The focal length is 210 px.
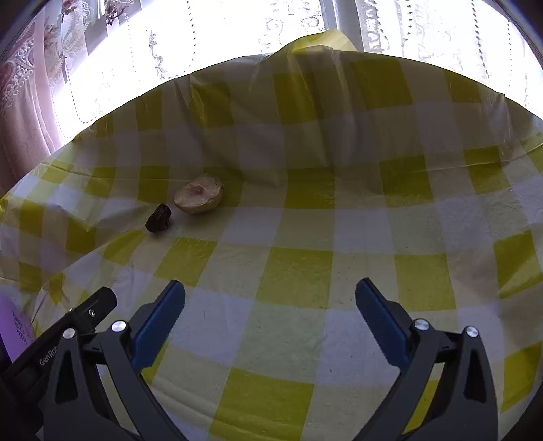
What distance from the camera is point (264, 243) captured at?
20.1cm

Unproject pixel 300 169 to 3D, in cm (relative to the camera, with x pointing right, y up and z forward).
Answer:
(3.5, 6.4, 24.1)

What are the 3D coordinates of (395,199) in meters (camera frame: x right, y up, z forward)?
(0.134, 0.026, 0.197)

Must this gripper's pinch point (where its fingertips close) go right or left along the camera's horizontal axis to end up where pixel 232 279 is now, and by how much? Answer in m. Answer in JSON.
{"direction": "left", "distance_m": 0.035}

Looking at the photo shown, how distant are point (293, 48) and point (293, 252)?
211 mm

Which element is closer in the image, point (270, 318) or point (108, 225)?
point (270, 318)

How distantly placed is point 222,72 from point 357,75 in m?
0.14

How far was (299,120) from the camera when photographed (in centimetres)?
20.4

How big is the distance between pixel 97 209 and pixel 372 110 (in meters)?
0.40

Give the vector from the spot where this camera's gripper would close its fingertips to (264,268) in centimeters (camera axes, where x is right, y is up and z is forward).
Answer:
(-0.7, -0.2, 5.0)

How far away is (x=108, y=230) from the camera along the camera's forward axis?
248 mm

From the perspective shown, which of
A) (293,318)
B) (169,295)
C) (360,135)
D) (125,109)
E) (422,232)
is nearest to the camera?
(169,295)

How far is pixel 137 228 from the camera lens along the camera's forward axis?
25.4 centimetres

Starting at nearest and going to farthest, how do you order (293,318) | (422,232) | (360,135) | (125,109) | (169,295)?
(169,295) < (293,318) < (422,232) < (360,135) < (125,109)

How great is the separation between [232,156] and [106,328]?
24.7 centimetres

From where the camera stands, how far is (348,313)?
0.444ft

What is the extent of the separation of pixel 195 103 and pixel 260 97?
8.1 centimetres

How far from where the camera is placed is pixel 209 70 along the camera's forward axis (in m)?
0.18

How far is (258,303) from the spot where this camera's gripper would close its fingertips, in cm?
3.8

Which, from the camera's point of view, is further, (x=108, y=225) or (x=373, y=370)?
(x=108, y=225)

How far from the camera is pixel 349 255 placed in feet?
0.57

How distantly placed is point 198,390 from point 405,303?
165 mm

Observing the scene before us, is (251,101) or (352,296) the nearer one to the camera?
(352,296)

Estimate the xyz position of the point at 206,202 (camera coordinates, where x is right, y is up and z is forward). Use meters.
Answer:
(-0.072, 0.024, 0.226)

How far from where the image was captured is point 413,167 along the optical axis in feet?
0.61

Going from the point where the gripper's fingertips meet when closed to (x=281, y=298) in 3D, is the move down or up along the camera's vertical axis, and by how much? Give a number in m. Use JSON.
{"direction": "down", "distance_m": 0.021}

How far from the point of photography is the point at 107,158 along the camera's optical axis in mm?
269
